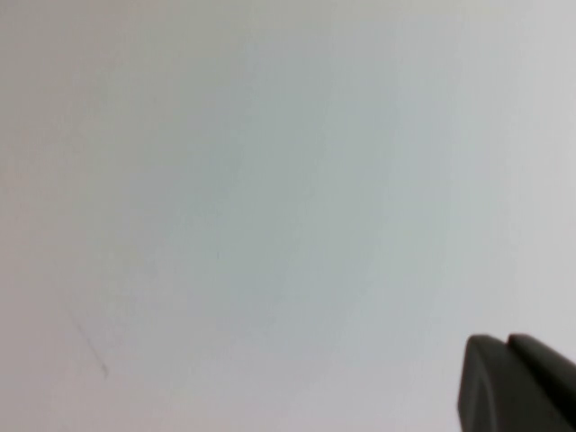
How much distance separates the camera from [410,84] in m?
0.545

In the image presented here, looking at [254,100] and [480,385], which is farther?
[254,100]

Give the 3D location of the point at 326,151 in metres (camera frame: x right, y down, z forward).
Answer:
(0.041, -0.077, 0.555)

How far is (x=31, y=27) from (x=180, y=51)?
0.500 feet

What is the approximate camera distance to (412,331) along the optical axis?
56.5 centimetres

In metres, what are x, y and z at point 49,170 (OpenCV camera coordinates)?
(-0.245, -0.059, 0.570)

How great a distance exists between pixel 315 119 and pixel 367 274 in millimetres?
168

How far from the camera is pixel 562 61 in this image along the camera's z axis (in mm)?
539

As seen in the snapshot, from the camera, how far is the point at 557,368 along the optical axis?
0.321ft

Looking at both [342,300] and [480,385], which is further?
[342,300]

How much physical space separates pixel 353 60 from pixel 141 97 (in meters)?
0.217

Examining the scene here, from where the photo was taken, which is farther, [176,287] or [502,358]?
[176,287]

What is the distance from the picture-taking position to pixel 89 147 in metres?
0.569

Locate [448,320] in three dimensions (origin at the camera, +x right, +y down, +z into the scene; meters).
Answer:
(0.166, 0.096, 0.563)

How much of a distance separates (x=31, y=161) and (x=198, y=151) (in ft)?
0.568

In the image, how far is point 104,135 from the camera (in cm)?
56.7

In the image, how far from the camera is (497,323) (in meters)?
0.560

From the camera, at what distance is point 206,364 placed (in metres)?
0.568

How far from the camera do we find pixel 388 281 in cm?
56.3

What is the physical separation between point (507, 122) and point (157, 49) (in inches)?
14.01

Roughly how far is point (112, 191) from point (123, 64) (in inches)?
5.10
